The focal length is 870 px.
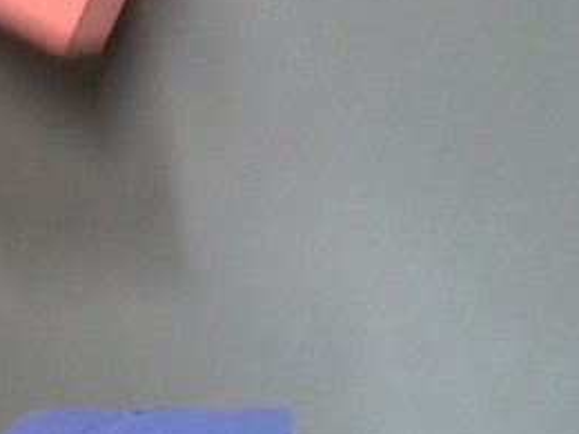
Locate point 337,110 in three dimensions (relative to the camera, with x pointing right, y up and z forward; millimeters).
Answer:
(15, 36, 300)

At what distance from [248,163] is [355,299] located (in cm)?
6.2

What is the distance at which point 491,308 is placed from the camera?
31.8 cm

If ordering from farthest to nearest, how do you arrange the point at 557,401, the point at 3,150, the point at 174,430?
1. the point at 557,401
2. the point at 3,150
3. the point at 174,430

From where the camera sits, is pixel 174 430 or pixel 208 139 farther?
pixel 208 139

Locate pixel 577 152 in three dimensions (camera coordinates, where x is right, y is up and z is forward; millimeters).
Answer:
(96, 21, 308)

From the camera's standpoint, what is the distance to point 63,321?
30.9 cm

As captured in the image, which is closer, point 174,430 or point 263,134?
point 174,430

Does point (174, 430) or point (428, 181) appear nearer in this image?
point (174, 430)

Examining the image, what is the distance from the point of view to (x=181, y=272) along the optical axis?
308 mm

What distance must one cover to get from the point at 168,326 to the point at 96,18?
11.5 cm

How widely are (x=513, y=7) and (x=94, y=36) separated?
0.446ft

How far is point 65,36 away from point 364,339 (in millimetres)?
154

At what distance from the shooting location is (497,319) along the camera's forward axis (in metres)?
0.319

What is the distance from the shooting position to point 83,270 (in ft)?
1.003

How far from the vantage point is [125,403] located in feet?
1.042

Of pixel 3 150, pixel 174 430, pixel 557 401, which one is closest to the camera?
pixel 174 430

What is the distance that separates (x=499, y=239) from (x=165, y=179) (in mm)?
118

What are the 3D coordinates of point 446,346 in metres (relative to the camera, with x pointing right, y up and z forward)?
(0.056, -0.047, 0.320)

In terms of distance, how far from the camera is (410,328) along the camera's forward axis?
0.318 meters

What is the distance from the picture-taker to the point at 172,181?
0.988 feet

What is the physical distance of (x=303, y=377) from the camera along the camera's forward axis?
0.319 meters
